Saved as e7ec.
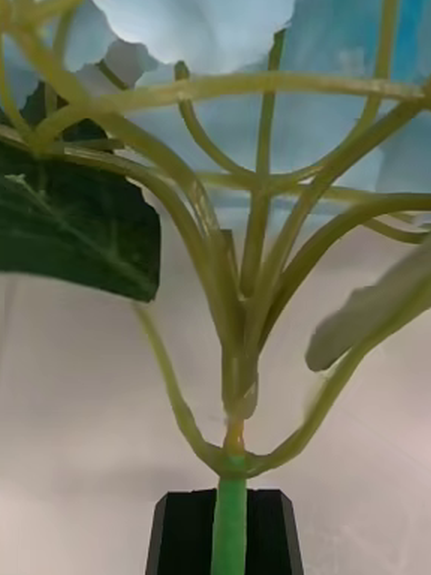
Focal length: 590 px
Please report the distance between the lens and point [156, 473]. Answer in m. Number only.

0.118

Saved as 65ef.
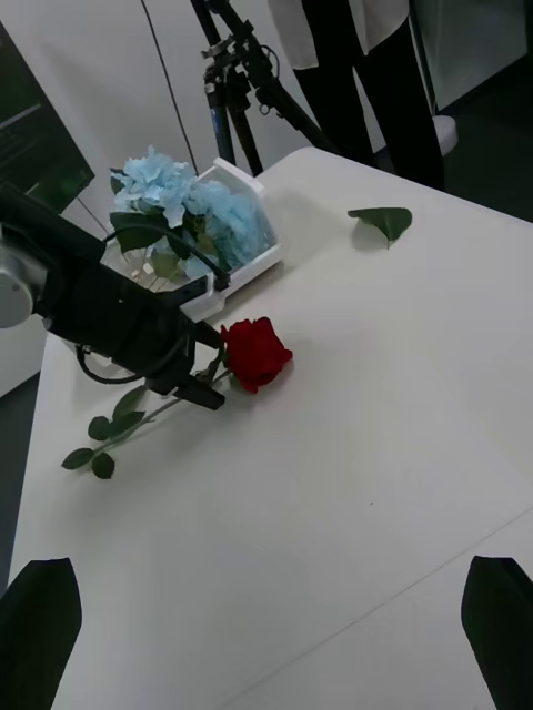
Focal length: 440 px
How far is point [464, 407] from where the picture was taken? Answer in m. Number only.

0.373

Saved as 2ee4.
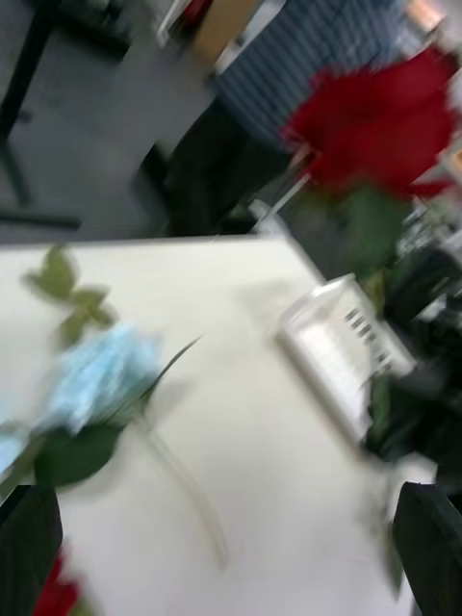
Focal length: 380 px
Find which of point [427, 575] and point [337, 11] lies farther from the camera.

point [337, 11]

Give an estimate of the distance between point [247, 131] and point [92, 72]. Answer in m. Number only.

2.013

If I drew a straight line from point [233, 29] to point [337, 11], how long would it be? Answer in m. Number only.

4.888

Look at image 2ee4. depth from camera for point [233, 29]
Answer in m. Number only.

5.153

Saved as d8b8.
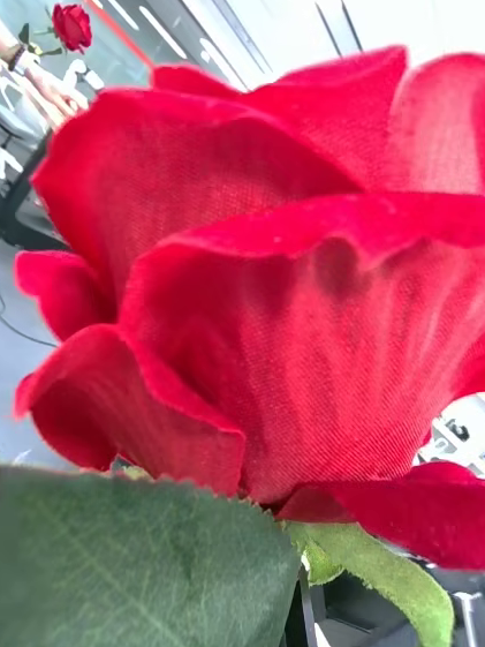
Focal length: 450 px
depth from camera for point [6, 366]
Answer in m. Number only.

2.048

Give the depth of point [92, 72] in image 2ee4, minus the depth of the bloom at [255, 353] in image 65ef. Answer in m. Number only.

2.277

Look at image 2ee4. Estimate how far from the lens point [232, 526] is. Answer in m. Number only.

0.454

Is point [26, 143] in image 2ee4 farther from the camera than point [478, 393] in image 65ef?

yep

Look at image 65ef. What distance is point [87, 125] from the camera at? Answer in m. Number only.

2.005

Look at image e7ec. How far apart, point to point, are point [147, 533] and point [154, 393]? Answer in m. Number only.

0.027

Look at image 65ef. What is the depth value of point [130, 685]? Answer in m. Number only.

0.351

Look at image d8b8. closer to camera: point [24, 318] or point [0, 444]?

point [0, 444]

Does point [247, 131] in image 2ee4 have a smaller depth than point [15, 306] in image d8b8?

yep

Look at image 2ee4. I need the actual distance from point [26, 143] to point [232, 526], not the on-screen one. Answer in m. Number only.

2.005

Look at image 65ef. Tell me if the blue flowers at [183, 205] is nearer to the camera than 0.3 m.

nope

